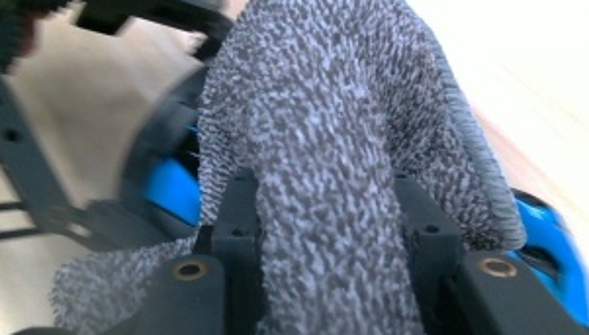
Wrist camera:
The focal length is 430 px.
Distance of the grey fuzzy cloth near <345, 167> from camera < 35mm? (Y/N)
N.
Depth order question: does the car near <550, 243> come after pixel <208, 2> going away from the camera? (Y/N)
N.
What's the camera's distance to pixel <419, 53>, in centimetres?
9.9
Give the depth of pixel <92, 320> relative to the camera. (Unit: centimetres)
7.5
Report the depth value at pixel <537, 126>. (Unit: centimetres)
17.4
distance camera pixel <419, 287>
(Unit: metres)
0.074
